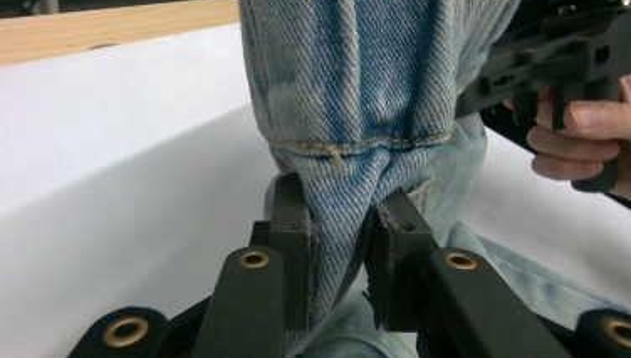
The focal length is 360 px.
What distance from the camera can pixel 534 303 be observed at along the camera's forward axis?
0.24 meters

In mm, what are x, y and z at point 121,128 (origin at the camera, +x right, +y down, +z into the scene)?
(-122, -32, 222)

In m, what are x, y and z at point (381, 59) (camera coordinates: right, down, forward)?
(0.015, -0.027, 0.082)

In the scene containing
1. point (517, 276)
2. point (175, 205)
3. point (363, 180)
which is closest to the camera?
point (363, 180)

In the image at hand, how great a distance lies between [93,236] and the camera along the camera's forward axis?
0.17 metres

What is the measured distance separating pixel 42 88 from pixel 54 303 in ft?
0.50

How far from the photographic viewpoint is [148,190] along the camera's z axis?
0.643 feet

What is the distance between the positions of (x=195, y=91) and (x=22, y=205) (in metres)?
0.14

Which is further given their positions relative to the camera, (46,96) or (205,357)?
(46,96)

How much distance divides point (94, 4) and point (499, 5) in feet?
6.70

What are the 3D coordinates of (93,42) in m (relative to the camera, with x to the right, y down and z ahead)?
(-0.199, -0.121, 0.314)

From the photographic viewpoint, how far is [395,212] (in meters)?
0.08

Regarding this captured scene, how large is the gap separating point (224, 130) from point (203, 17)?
243mm

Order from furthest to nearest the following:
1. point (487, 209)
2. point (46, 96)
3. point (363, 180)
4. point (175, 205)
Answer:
point (487, 209)
point (46, 96)
point (175, 205)
point (363, 180)

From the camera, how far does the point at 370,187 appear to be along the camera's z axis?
0.287 ft

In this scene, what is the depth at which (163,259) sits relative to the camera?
0.17 m

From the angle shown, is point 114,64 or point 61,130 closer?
point 61,130

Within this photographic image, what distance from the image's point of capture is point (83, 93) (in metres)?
0.23

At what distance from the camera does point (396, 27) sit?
0.262 feet

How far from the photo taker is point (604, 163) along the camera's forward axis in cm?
24.1

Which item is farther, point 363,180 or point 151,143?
point 151,143

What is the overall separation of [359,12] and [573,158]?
22.4 cm

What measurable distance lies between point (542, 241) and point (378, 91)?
277 mm
